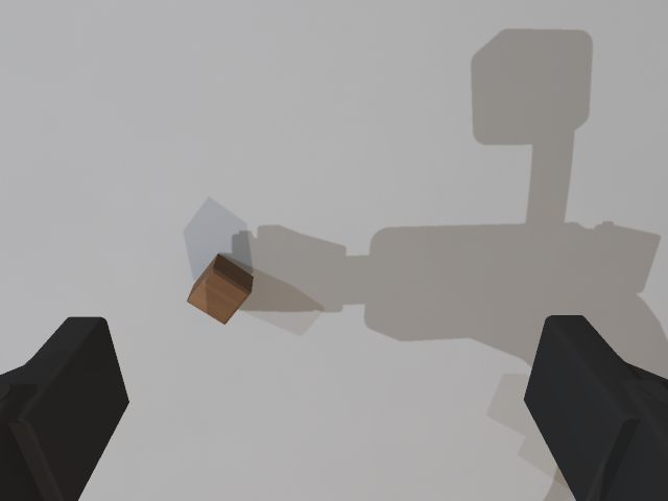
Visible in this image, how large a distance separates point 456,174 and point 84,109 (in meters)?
0.14

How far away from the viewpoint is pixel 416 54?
6.37 inches

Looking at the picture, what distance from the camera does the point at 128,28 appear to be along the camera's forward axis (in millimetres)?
148

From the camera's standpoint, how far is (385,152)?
17.3cm

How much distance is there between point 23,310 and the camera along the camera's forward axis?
17.8 centimetres

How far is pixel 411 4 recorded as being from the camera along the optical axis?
0.511ft

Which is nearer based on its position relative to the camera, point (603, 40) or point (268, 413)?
point (603, 40)

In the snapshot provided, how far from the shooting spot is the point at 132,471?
212mm

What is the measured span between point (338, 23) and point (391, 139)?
0.04 m

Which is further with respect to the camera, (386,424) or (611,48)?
(386,424)

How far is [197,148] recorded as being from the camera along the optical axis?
0.16m

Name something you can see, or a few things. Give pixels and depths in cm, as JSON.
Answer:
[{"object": "cube", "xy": [221, 289], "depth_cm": 16.6}]

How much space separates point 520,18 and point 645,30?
0.167 ft

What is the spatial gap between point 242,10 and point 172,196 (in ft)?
0.23

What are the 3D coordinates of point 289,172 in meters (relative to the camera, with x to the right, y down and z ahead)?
(-0.017, -0.030, 0.171)

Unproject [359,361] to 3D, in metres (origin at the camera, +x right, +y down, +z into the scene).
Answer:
(0.012, 0.052, 0.206)

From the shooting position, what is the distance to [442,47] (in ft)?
0.53
